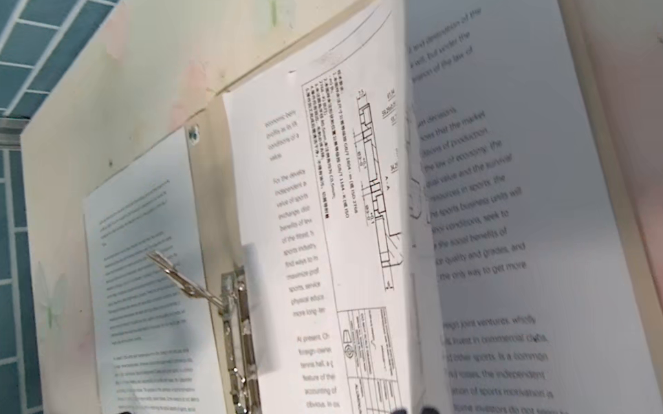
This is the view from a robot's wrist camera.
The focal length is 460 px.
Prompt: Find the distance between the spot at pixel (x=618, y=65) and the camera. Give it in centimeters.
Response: about 14.2 centimeters

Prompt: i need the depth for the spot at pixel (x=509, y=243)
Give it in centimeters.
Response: about 17.5 centimeters

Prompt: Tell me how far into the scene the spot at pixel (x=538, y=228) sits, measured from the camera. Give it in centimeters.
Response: about 16.6 centimeters

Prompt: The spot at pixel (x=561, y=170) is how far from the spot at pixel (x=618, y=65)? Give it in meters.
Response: about 0.039 meters

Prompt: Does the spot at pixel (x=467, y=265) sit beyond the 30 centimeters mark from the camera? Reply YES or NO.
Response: NO

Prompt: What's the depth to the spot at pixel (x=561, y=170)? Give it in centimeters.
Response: about 15.8 centimeters

